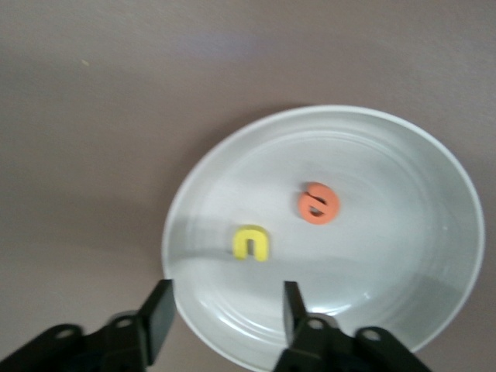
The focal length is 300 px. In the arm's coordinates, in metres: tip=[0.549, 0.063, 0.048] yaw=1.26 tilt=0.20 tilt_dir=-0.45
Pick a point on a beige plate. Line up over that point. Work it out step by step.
Beige plate: pixel (435, 155)
Going straight down, the gripper lands at: (235, 256)
Error right in the image ≈ 0.117 m
Error up in the image ≈ 0.072 m
Image right, in the arm's axes = (cos(yaw), sin(yaw)) = (cos(1.26), sin(1.26)) = (0.306, 0.952)
Image up, in the arm's axes = (-sin(yaw), cos(yaw)) = (-0.952, 0.306)
Move = error right × image right + error up × image up = 0.117 × (0.306, 0.952) + 0.072 × (-0.952, 0.306) = (-0.033, 0.133) m
New position = tip + move = (0.549, 0.063) + (-0.033, 0.133) = (0.516, 0.196) m
Distance to move = √((-0.033)² + 0.133²) = 0.137 m
Already lined up (within 0.02 m)? 0.137 ≥ 0.02, so no
